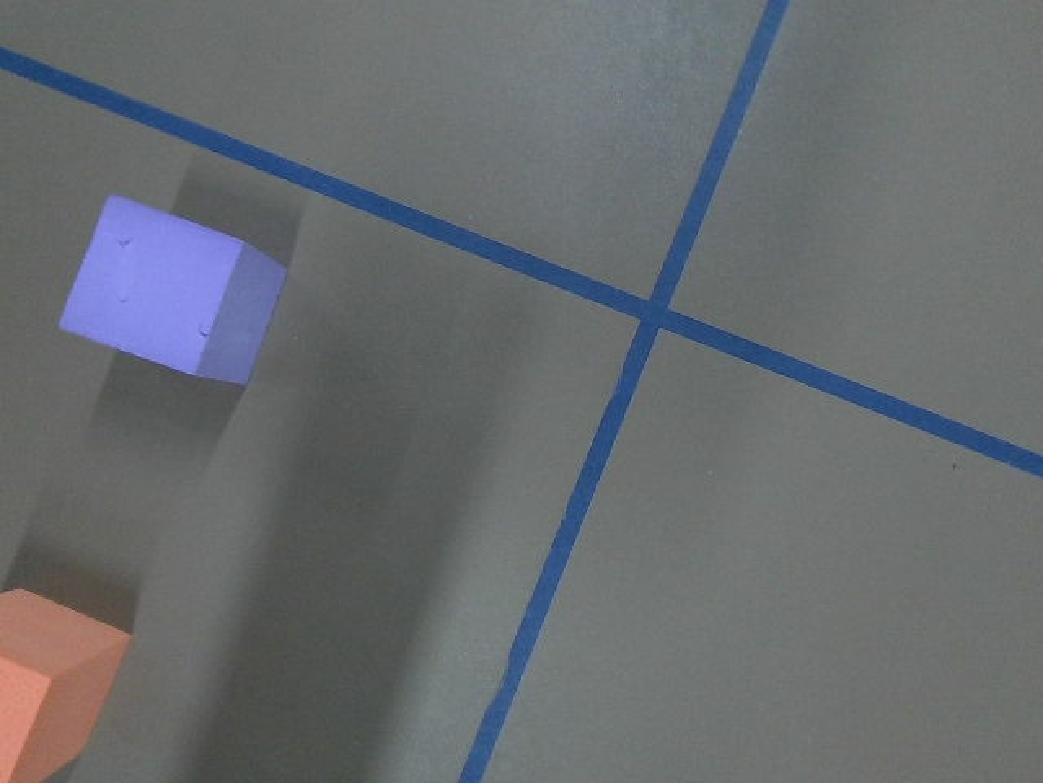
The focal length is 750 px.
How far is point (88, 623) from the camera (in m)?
0.355
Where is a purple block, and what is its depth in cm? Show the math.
Pixel: (171, 292)
Endpoints: (150, 359), (199, 226)
Size in the image = sqrt((199 - 150)^2 + (359 - 226)^2) = 142 px
Real size ≈ 5.8 cm
Depth = focal length * real size / size in the image = 750 * 5.8 / 142 = 30.6 cm
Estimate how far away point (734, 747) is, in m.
0.361
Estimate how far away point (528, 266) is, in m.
0.370
